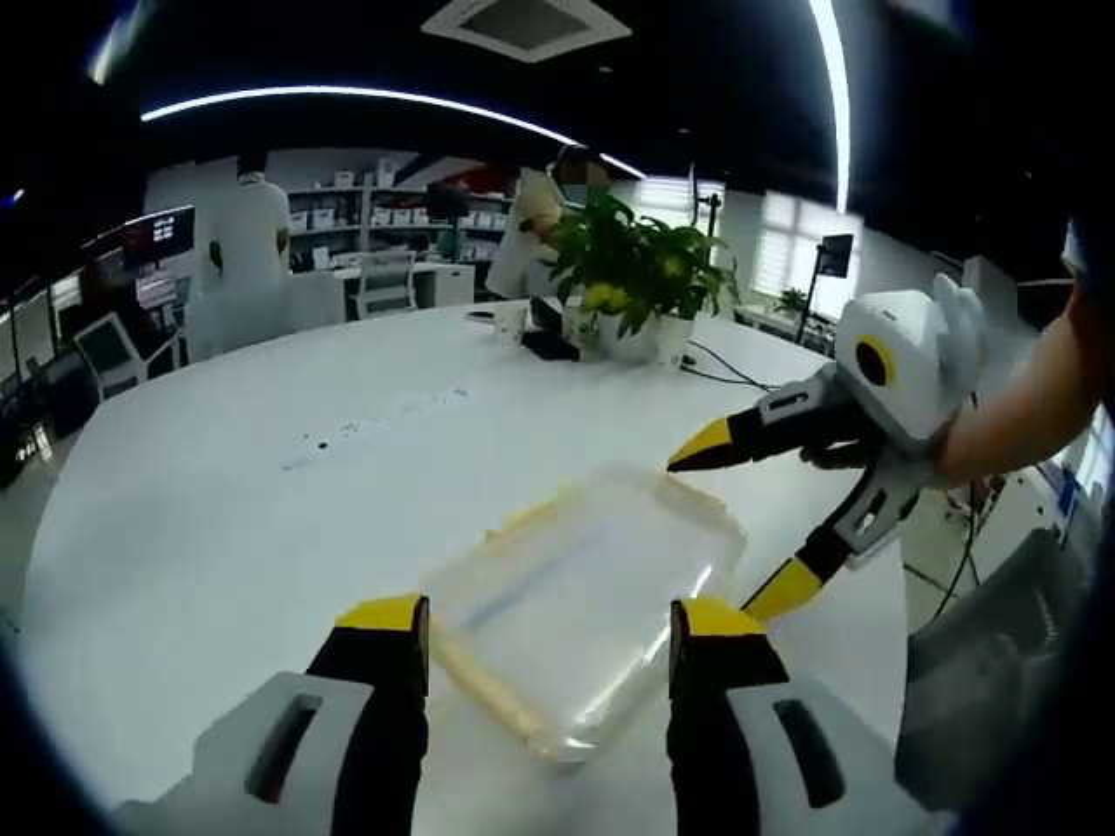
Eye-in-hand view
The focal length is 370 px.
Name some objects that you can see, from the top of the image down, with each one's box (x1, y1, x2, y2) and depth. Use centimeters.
- black monitor: [425, 183, 470, 221], 346.3 cm
- green potted plant: [554, 195, 739, 361], 59.2 cm
- black monitor: [817, 233, 854, 277], 203.7 cm
- gray office chair: [350, 251, 416, 320], 258.6 cm
- green potted plant: [775, 289, 807, 319], 356.3 cm
- white cup: [495, 300, 528, 345], 69.8 cm
- white cup: [563, 301, 596, 361], 74.0 cm
- white cup: [655, 315, 693, 371], 63.6 cm

